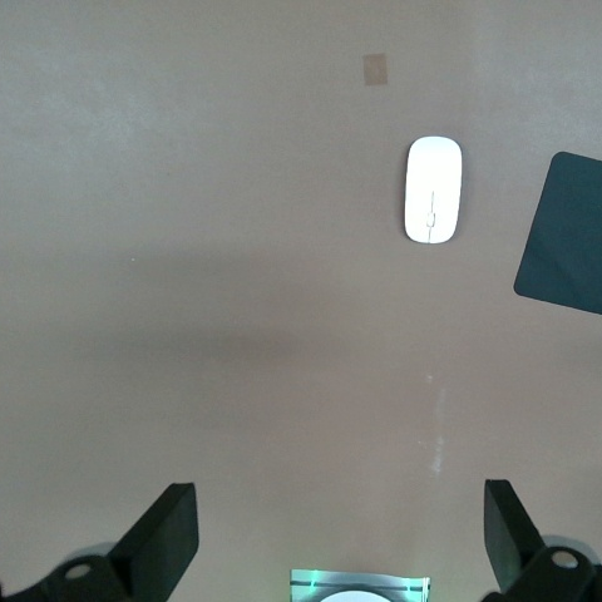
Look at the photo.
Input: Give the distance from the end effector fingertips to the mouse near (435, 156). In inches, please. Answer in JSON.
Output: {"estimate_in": 16.5}
